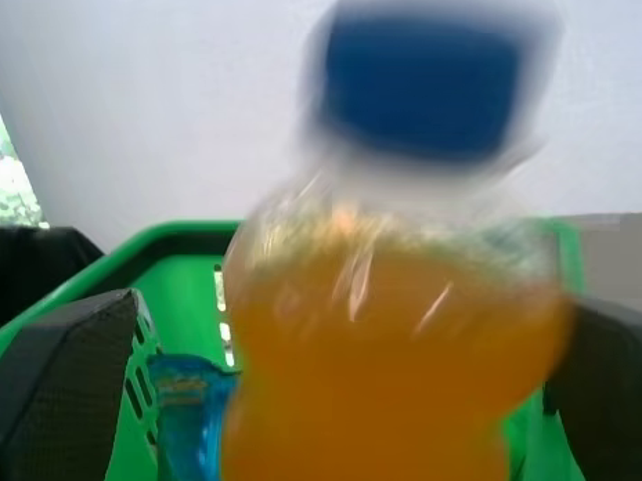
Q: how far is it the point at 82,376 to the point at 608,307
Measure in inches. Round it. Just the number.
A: 3
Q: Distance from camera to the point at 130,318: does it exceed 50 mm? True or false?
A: true
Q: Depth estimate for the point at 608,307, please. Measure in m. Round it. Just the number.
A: 0.09
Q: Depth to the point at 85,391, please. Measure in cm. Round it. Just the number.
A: 7
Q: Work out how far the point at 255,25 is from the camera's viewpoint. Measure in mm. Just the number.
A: 575
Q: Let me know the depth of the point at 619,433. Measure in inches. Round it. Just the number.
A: 3
